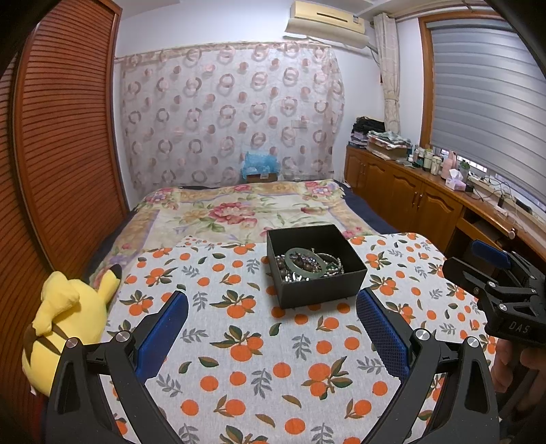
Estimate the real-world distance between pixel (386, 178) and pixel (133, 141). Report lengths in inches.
96.4 inches
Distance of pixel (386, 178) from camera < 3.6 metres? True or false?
True
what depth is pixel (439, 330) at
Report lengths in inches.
9.0 inches
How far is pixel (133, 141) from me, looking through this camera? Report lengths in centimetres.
164.9 centimetres
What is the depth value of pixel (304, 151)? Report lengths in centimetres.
207.1 centimetres
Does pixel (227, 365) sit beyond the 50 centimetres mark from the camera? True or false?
False
